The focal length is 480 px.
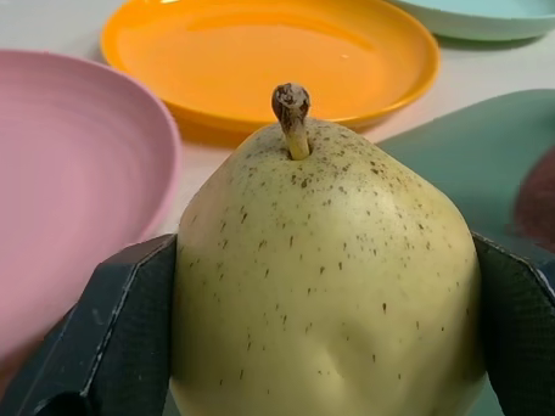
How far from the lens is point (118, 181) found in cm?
19.5

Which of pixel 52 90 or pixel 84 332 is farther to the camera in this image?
pixel 52 90

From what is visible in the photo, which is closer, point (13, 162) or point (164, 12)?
point (13, 162)

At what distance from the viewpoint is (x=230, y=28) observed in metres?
0.327

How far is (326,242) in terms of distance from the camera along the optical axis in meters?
0.076

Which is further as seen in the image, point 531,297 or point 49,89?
point 49,89

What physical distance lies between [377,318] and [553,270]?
2.7cm

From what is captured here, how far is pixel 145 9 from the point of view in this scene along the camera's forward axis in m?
0.310

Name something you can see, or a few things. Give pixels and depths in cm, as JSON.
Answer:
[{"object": "pear", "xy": [326, 302], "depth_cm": 7.3}]

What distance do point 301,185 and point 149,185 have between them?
0.121 m

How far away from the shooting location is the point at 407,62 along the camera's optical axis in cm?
29.2

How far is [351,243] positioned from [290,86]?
28mm

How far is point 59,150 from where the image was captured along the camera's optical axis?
21.1 cm

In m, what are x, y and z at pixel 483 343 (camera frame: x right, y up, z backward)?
(0.038, -0.025, -0.088)

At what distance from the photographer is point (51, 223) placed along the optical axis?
0.178m

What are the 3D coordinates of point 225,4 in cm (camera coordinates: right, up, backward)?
(-3.7, 14.6, -34.2)

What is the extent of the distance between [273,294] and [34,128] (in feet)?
0.627

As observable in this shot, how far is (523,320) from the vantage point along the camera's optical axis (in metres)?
0.074
